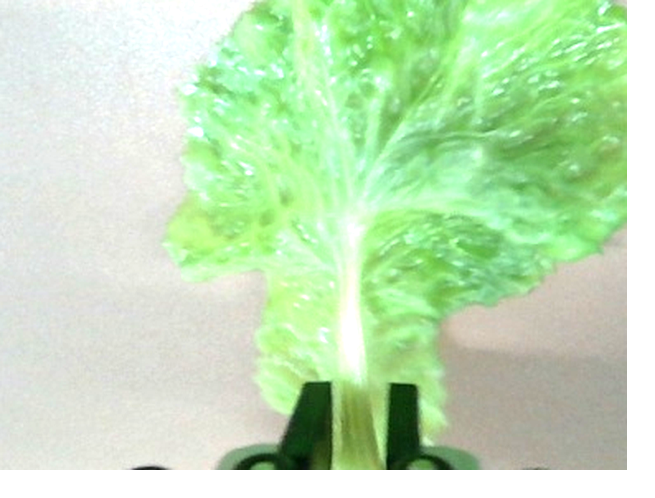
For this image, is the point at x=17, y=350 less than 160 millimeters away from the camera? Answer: Nope.
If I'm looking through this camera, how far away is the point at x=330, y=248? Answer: Approximately 165 millimeters.
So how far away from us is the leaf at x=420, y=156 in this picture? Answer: Approximately 158 millimeters.
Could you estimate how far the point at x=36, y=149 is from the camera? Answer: Approximately 198 millimeters.
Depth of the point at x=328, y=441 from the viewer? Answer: Approximately 155 millimeters.
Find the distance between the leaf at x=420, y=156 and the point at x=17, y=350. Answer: Approximately 143 millimeters.
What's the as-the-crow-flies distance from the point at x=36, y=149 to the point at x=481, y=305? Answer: Approximately 137 millimeters.
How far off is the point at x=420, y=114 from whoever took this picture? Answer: Approximately 156 millimeters.
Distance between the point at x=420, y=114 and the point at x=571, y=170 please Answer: Approximately 42 millimeters.
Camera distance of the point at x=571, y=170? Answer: Approximately 158 millimeters.
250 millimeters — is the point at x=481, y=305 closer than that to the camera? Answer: Yep.
